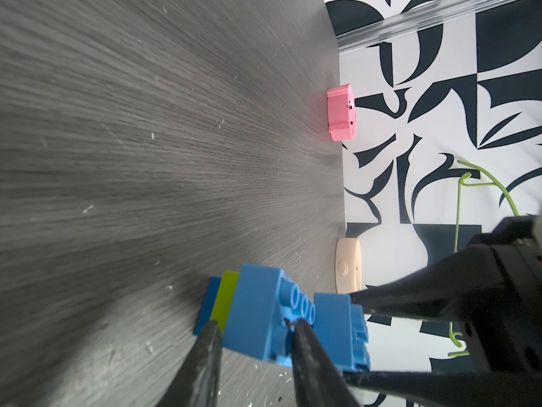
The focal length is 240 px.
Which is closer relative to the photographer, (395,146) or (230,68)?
(230,68)

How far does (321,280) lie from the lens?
1.333 feet

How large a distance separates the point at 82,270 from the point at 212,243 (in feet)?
0.245

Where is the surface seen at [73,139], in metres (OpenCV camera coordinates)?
(-0.070, -0.021, 0.078)

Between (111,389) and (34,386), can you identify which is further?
(111,389)

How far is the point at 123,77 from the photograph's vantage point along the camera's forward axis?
9.6 centimetres

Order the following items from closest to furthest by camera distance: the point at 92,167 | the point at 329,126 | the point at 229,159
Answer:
the point at 92,167 < the point at 229,159 < the point at 329,126

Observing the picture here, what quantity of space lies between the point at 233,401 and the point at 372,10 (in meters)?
0.766

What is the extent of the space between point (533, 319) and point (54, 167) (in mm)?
190

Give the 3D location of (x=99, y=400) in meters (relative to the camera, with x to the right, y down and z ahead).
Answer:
(-0.064, 0.069, 0.086)

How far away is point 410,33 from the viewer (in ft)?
2.087

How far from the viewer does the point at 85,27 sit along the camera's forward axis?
82 mm

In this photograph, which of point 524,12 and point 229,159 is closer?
point 229,159

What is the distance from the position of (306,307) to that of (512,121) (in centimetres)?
71.9

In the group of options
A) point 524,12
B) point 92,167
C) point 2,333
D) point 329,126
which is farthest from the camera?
point 524,12

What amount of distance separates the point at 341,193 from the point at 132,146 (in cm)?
56.1

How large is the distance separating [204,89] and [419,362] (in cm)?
79.4

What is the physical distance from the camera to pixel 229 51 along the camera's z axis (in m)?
0.171

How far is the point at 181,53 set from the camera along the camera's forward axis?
0.416ft

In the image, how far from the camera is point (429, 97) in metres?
0.624

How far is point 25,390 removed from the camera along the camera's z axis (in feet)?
0.217

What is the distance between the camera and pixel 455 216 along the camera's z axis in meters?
0.608

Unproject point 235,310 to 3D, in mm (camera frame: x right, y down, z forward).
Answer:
(-13, 36, 87)
